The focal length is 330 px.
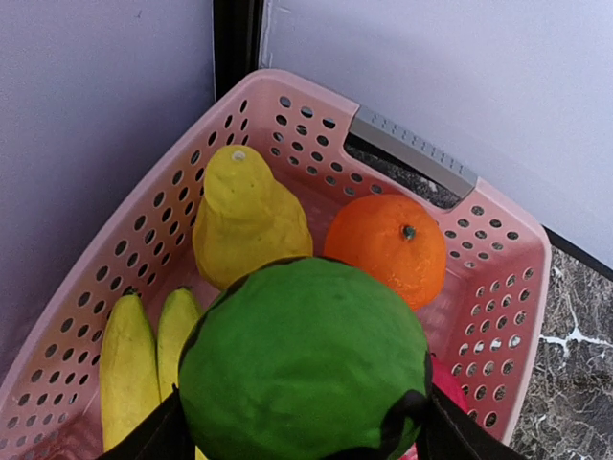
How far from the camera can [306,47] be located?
0.783 feet

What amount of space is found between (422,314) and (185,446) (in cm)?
18.1

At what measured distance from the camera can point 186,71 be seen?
8.37 inches

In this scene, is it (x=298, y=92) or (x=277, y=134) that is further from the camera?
(x=277, y=134)

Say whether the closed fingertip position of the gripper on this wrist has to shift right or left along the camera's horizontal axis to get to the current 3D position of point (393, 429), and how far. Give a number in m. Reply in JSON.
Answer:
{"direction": "right", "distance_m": 0.021}

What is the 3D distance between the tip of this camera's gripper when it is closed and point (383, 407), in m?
0.033

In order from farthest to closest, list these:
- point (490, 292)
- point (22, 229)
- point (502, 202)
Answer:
point (490, 292) > point (502, 202) > point (22, 229)

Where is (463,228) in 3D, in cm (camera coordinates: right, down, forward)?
(10.6, -0.2, 19.4)

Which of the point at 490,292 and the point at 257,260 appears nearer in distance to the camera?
the point at 257,260

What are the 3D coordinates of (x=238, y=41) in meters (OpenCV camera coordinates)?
(-0.047, -0.147, 0.224)

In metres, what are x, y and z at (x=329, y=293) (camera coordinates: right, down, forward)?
(0.008, 0.015, 0.080)

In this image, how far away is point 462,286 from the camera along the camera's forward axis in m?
0.224

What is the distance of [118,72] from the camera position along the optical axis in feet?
0.477

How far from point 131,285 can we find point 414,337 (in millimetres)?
145

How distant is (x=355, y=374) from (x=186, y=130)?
0.790 ft

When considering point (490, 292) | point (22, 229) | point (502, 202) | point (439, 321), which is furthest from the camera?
point (439, 321)

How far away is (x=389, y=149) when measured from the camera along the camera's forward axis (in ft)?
0.588

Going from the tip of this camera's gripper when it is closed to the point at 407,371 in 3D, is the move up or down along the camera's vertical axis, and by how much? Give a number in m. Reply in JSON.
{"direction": "up", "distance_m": 0.019}

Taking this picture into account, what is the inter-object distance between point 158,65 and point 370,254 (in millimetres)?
171

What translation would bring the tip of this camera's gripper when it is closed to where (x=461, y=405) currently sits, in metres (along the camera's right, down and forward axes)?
(0.076, 0.030, 0.038)

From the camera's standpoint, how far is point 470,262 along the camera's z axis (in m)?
0.212

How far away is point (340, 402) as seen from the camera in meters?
0.066

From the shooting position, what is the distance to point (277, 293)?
80 mm

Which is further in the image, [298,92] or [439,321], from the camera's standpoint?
[439,321]

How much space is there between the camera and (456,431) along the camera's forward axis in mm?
63
